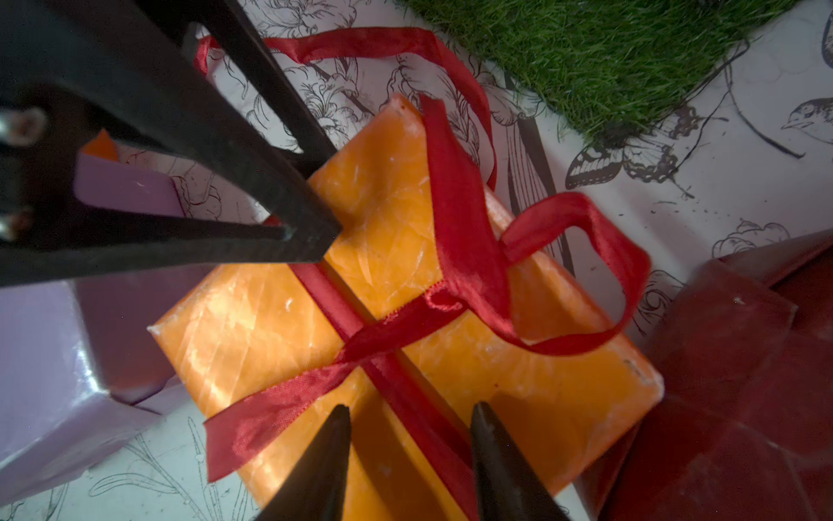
Operator: The smooth lilac box @ (91, 384) gets reached by a sideways scan starting at the image centre if the scan goes which way, right or left?
Robot: Left
Operator: If I flick the smooth lilac box @ (91, 384) sideways toward whichever left-or-right border of the image is farthest, does it go left or right?
Robot: Right
